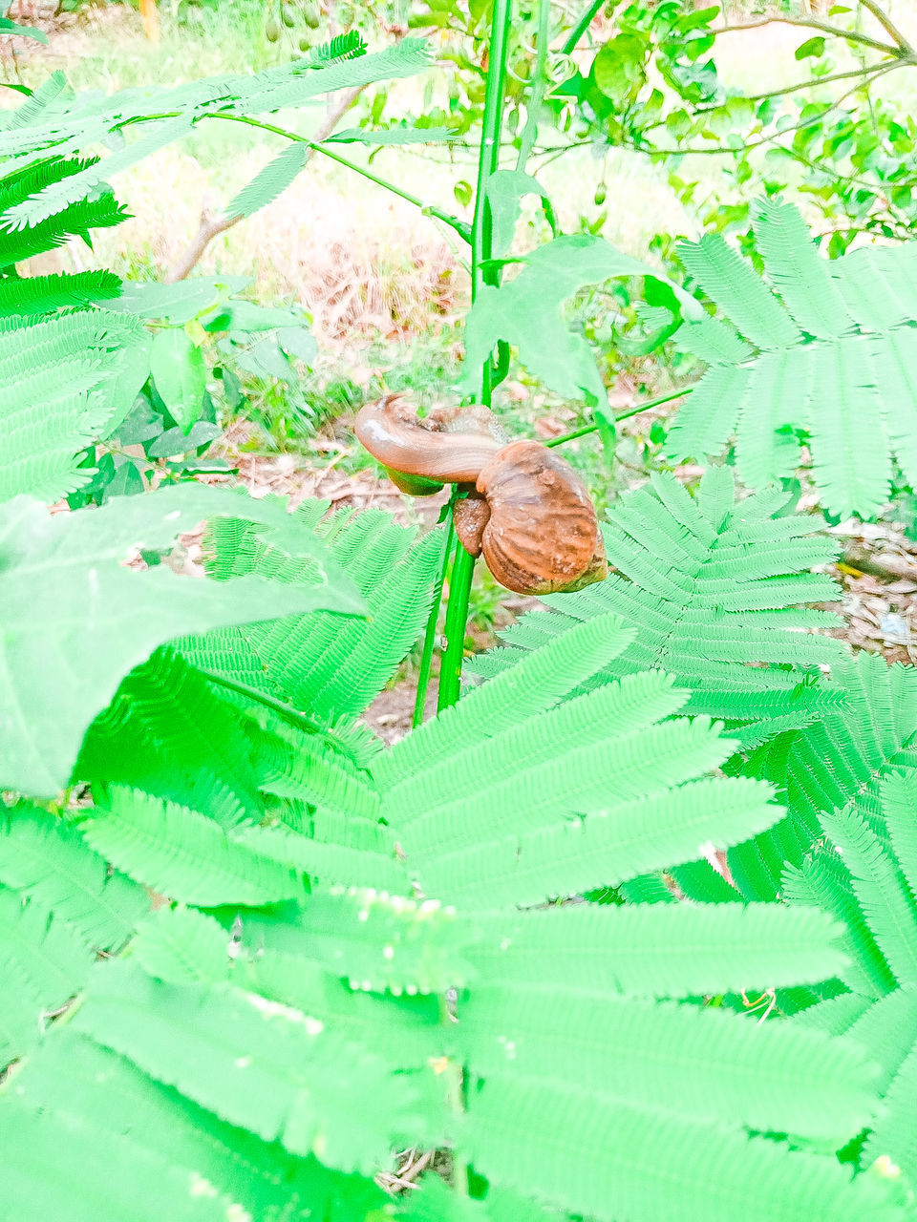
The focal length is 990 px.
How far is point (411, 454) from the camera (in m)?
0.28
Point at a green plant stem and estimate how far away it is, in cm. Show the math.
Location: (354, 169)
Opposite edges: (205, 115), (467, 227)
Apparent span = sqrt((467 - 205)^2 + (227 - 115)^2) = 285 px
Real span ≈ 8.3 cm
Distance from the camera = focal length * real span / apparent span = 990 * 8.3 / 285 = 28.8 cm
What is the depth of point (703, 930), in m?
0.19
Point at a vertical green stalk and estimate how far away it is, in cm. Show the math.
Location: (433, 626)
Opposite edges: (415, 724), (450, 514)
Apparent span = sqrt((450 - 415)^2 + (724 - 514)^2) = 213 px
Real span ≈ 7.7 cm
Distance from the camera = focal length * real span / apparent span = 990 * 7.7 / 213 = 35.8 cm
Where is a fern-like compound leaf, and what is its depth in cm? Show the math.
Location: (707, 602)
Opposite edges: (549, 596), (839, 621)
Apparent span = sqrt((839 - 549)^2 + (621 - 596)^2) = 291 px
Real span ≈ 11.4 cm
Distance from the camera = focal length * real span / apparent span = 990 * 11.4 / 291 = 38.8 cm
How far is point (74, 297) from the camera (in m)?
0.32
